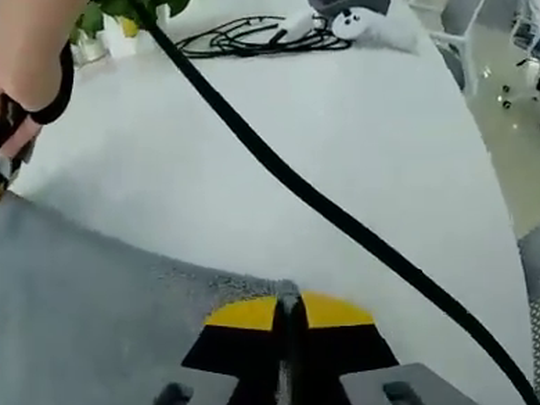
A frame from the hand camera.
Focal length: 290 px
- 3D distance between point column 146, row 261 and point column 153, row 348 (m): 0.057
- point column 364, row 18 behind point column 449, row 285 (depth) (m): 0.223
- deeper object, point column 489, row 196 vs point column 89, row 143: point column 89, row 143
- point column 146, row 261 range from camera (m): 0.169
